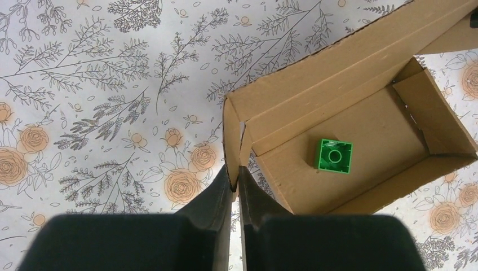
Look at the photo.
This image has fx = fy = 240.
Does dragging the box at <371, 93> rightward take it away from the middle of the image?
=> yes
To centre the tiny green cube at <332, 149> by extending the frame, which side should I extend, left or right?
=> right
